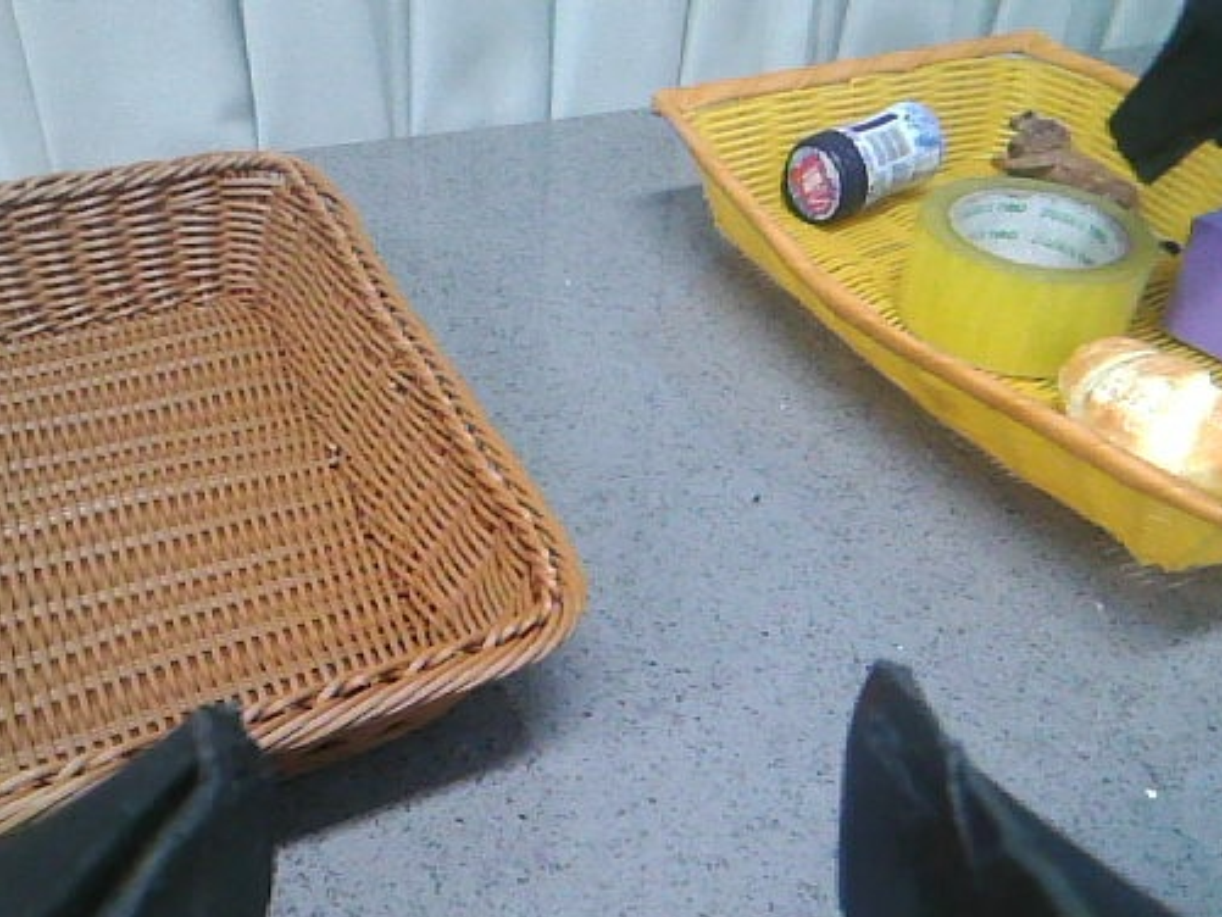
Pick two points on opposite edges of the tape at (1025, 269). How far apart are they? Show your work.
True span ≈ 10.2 cm
Edges: (910, 243), (1132, 309)
Span in the image = √((1132 − 910)² + (309 − 243)²) = 232 px
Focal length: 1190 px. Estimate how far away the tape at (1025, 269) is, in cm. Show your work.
Depth = focal length × true span ÷ span in the image = 1190 × 10.2 ÷ 232 = 52.3 cm
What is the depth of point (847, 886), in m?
0.111
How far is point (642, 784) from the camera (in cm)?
38.4
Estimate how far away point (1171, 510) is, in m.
0.408
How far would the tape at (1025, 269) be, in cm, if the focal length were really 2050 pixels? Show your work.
Depth = focal length × true span ÷ span in the image = 2050 × 10.2 ÷ 232 = 90.1 cm
